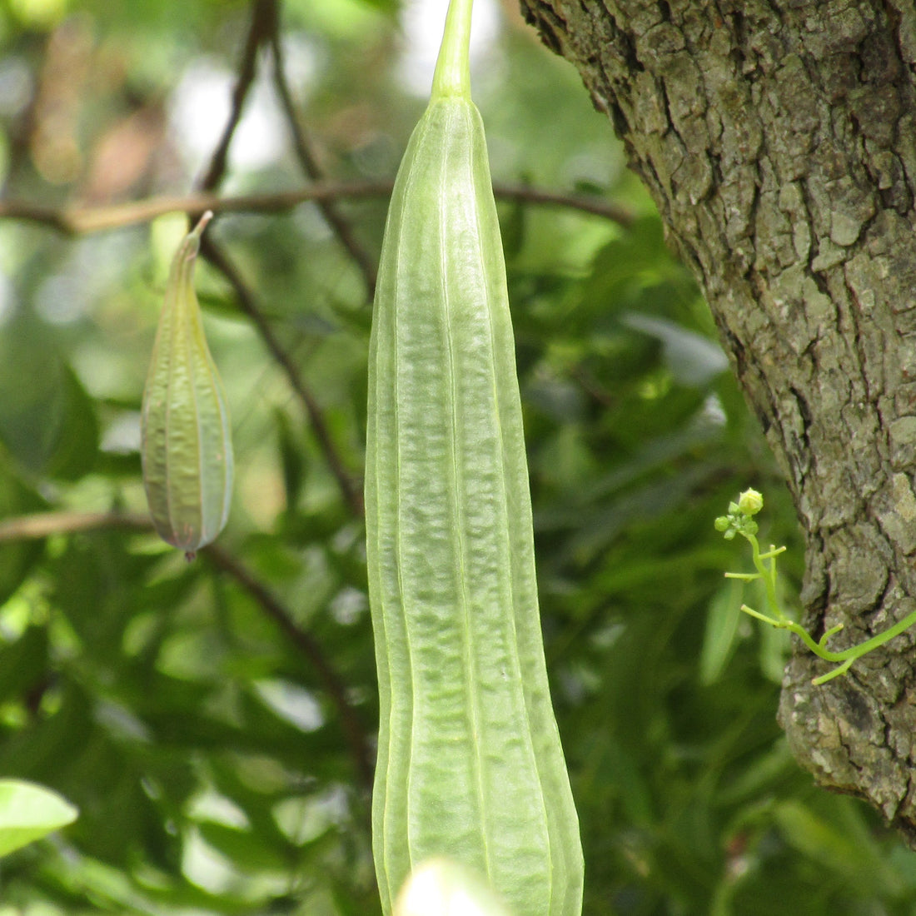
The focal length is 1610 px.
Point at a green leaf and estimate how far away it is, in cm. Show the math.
Location: (720, 631)
Edge pixels: (707, 686), (733, 579)
Size in pixels = sqrt((733 - 707)^2 + (686 - 579)^2) = 110 px
True size: about 5.4 cm
Distance = focal length * true size / size in pixels = 1610 * 5.4 / 110 = 79.0 cm
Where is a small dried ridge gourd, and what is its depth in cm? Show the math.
Location: (185, 417)
Edge pixels: (191, 557), (204, 213)
Size in pixels = sqrt((204 - 191)^2 + (557 - 213)^2) = 344 px
True size: about 14.3 cm
Distance = focal length * true size / size in pixels = 1610 * 14.3 / 344 = 66.9 cm
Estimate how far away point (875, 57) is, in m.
0.60
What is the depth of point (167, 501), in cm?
68.1
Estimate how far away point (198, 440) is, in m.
0.67
